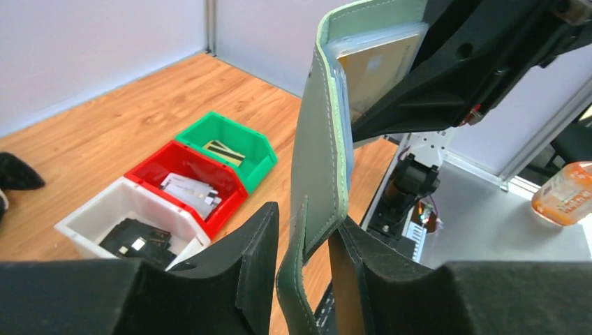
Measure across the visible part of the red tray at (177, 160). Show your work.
True size ≈ 18.5 cm
Edge pixels: (153, 154), (234, 212)
Apparent size = √((234 − 153)² + (212 − 154)²) = 100 px
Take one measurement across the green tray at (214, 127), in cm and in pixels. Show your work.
True size ≈ 18.6 cm
Edge pixels: (197, 121), (268, 173)
Apparent size = √((268 − 197)² + (173 − 121)²) = 88 px
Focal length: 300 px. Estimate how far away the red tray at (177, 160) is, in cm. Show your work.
Depth = focal length × true size ÷ apparent size = 300 × 18.5 ÷ 100 = 55.5 cm
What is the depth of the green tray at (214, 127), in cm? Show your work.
Depth = focal length × true size ÷ apparent size = 300 × 18.6 ÷ 88 = 63.4 cm
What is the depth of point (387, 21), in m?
0.152
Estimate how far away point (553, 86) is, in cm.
66.9
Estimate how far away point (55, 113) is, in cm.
68.0
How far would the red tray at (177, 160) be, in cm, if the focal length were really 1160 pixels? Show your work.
Depth = focal length × true size ÷ apparent size = 1160 × 18.5 ÷ 100 = 214.6 cm
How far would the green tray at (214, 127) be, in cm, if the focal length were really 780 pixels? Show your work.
Depth = focal length × true size ÷ apparent size = 780 × 18.6 ÷ 88 = 164.9 cm
